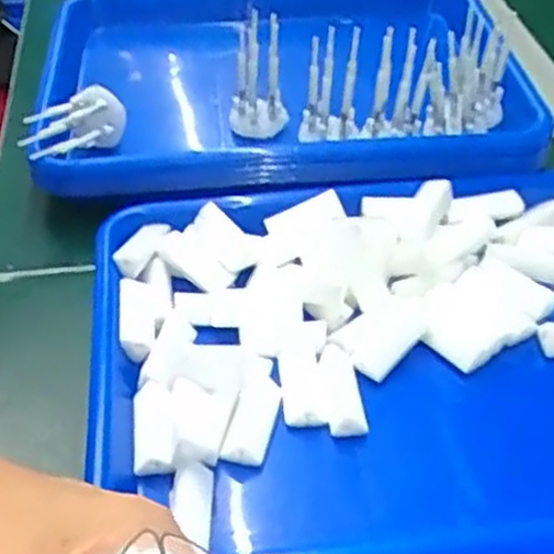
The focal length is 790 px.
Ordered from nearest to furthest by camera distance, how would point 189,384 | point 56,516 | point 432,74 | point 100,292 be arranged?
point 56,516 → point 189,384 → point 100,292 → point 432,74

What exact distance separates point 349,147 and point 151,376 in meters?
0.196

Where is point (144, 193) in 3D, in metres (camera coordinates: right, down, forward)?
(-0.081, -0.051, 0.484)

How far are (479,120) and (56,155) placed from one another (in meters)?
0.268

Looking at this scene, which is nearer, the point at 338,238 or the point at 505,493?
the point at 505,493

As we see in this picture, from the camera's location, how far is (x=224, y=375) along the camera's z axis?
37.1 cm

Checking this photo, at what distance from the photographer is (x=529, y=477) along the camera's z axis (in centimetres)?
35.1

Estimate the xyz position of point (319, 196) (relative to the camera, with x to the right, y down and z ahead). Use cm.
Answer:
(2.5, -4.6, 46.6)

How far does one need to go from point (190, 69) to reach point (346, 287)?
11.55 inches

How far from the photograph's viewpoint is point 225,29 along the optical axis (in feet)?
2.101

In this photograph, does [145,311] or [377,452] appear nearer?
[377,452]

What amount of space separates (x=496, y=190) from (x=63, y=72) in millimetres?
356

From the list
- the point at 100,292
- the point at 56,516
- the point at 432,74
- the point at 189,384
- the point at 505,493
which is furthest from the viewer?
the point at 432,74

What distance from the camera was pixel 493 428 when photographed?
37.7cm

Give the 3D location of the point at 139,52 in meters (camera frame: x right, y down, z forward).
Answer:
(-0.110, -0.180, 0.639)

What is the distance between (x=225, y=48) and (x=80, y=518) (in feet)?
1.582

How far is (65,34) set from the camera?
25.16 inches

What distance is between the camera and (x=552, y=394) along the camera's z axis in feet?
1.311

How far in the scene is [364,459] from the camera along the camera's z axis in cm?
36.7

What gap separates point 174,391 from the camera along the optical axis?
1.259 feet

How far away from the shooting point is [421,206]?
480 mm

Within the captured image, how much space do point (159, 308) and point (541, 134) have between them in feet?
0.854

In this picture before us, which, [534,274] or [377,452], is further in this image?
[534,274]
